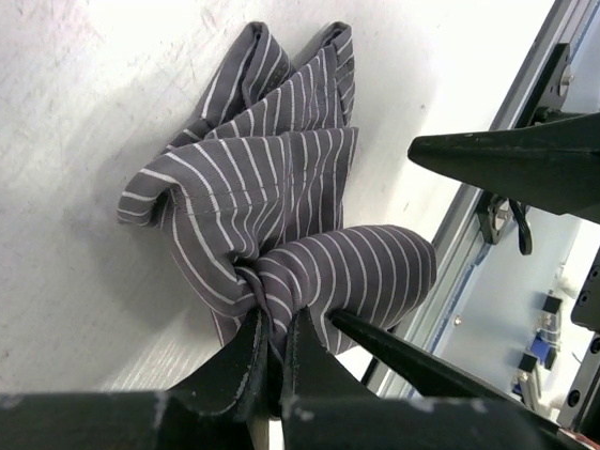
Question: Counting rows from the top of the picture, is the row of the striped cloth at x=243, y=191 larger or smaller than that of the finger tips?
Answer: Smaller

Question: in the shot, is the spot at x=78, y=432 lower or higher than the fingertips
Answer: Lower

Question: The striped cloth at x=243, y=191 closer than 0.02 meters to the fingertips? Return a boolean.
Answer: False

